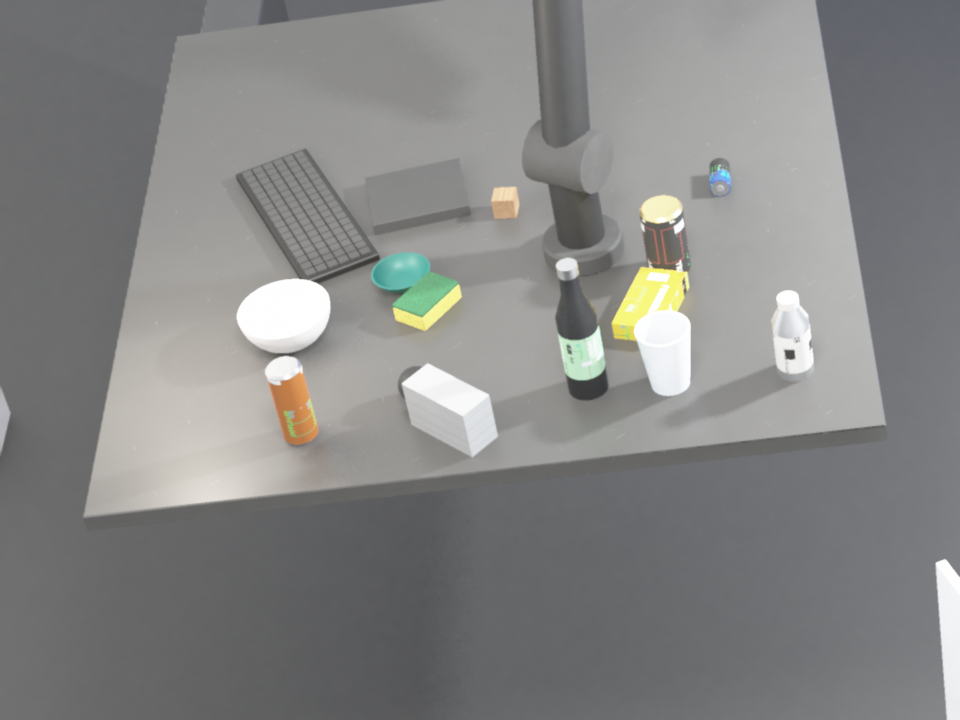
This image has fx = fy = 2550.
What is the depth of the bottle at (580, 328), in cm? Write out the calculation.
True span ≈ 5.8 cm
Opposite edges: (558, 332), (598, 325)
Span in pixels = √((598 − 558)² + (332 − 325)²) = 41 px
Distance = focal length × true span ÷ span in pixels = 2550 × 5.8 ÷ 41 = 360.7 cm
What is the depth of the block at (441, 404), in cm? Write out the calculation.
True span ≈ 15.7 cm
Opposite edges: (402, 384), (497, 435)
Span in pixels = √((497 − 402)² + (435 − 384)²) = 108 px
Distance = focal length × true span ÷ span in pixels = 2550 × 15.7 ÷ 108 = 370.7 cm
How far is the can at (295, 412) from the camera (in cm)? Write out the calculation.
True span ≈ 13.9 cm
Opposite edges: (280, 357), (304, 443)
Span in pixels = √((304 − 280)² + (443 − 357)²) = 89 px
Distance = focal length × true span ÷ span in pixels = 2550 × 13.9 ÷ 89 = 398.3 cm
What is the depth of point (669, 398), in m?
3.71
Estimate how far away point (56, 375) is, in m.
5.43
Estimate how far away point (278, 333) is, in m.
3.98
